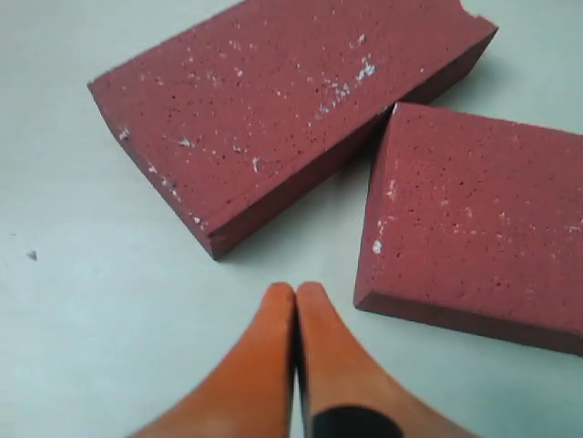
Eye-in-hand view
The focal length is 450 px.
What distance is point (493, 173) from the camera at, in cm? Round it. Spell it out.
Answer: Twenty-five centimetres
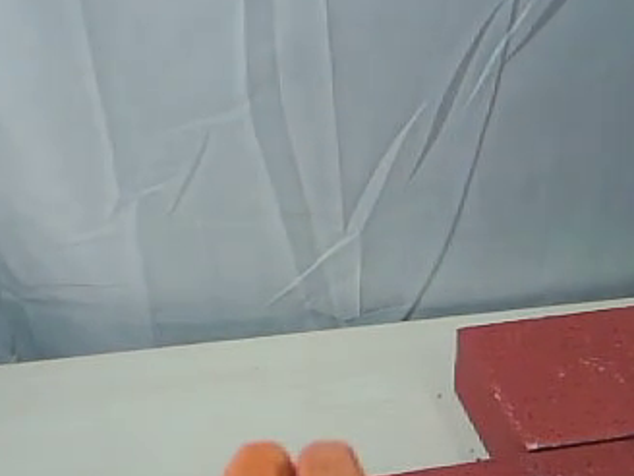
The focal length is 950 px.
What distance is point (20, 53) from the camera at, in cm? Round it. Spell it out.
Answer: Fifty-nine centimetres
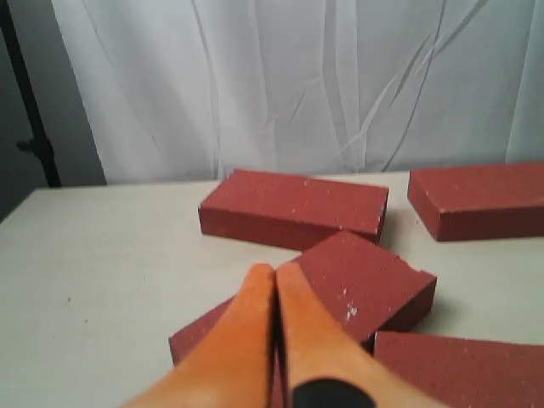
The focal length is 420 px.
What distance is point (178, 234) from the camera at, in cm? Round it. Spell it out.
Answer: Fifty-nine centimetres
